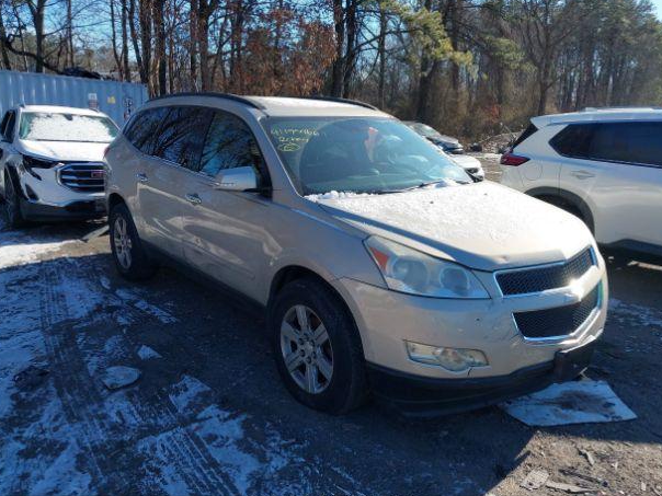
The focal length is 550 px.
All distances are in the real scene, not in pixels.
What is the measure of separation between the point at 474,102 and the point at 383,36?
12742mm

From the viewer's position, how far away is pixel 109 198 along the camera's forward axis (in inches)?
237

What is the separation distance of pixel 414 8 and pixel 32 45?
74.2 ft

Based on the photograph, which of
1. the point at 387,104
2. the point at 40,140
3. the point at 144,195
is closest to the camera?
the point at 144,195

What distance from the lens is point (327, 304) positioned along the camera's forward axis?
9.97 feet

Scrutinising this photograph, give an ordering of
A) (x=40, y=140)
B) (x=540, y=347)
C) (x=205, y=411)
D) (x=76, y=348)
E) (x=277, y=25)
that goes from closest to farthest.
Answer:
1. (x=540, y=347)
2. (x=205, y=411)
3. (x=76, y=348)
4. (x=40, y=140)
5. (x=277, y=25)

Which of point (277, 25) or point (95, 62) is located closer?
point (277, 25)

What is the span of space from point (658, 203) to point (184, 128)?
15.5ft

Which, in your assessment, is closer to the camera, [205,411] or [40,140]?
[205,411]

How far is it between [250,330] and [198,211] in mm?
1063

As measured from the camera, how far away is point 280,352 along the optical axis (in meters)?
3.49

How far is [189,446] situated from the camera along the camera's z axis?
299 centimetres

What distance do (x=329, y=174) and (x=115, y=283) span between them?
10.3 ft

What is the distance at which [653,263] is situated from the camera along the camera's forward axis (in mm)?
5679

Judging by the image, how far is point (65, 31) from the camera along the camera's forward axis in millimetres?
30704

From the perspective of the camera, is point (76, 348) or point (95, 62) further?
point (95, 62)

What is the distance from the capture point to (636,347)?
434 cm

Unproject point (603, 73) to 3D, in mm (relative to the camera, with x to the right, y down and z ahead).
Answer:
(26470, -16932, 53138)

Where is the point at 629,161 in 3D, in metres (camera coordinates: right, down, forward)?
(3.21, -0.93, 5.87)

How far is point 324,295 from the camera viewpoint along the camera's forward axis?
10.1 feet

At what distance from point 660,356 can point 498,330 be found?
7.51 feet

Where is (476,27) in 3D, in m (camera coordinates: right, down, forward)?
(7.10, -10.77, 26.76)

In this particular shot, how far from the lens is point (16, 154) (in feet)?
25.6
